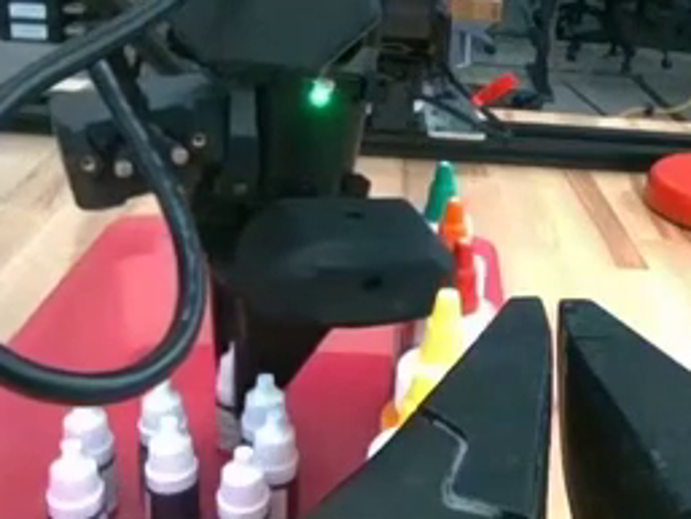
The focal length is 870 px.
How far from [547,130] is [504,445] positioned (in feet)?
2.544

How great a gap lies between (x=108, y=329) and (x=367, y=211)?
200 millimetres

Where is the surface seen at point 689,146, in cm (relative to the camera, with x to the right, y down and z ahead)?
(32.6, -10.6, 78.7)

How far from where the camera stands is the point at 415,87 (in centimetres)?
76.4

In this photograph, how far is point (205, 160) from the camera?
0.892ft

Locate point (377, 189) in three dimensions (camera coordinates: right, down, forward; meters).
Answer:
(0.028, -0.056, 0.701)

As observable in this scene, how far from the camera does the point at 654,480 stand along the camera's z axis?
2.58 inches

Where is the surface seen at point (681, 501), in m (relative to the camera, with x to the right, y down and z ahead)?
(0.024, 0.017, 0.060)

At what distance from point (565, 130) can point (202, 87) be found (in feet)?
1.963

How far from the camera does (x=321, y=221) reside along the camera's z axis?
0.875 feet

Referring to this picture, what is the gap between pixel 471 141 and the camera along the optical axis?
0.771m

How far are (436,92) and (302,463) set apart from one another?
0.509 m

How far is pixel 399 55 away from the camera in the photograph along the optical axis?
744 mm

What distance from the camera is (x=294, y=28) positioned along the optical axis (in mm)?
239

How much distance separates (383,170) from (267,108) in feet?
1.562

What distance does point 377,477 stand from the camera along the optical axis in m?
0.066

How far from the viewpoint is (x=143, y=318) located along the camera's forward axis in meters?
0.448

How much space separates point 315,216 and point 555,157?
544mm
